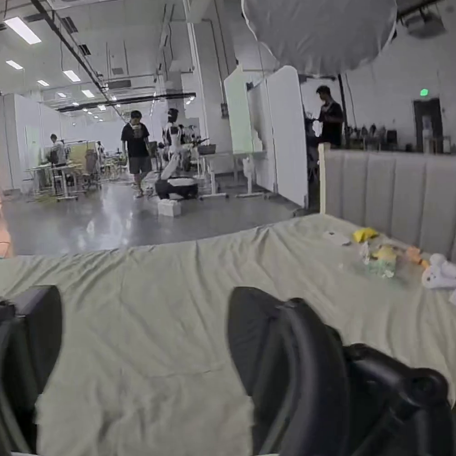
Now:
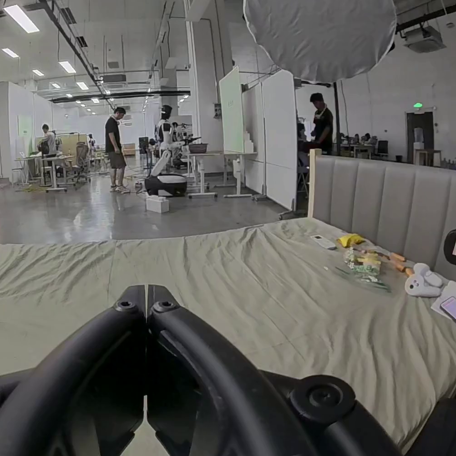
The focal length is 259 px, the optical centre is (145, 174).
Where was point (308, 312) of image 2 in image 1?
[324, 312]
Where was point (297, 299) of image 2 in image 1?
[313, 298]
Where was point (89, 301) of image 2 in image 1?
[102, 310]
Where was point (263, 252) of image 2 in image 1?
[276, 252]
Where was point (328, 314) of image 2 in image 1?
[345, 312]
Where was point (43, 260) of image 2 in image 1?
[55, 270]
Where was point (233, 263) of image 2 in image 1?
[246, 264]
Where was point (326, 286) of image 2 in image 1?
[341, 283]
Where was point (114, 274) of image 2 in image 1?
[126, 281]
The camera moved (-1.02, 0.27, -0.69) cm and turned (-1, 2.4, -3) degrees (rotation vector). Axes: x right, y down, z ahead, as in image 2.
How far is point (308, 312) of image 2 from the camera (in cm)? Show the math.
Same point in image 1: (324, 312)
Lens distortion: too large to triangulate
Depth by eye ≈ 50.4 cm
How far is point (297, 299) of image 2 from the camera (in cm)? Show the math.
Same point in image 1: (313, 298)
Lens distortion: too large to triangulate
Depth by eye ≈ 56.8 cm
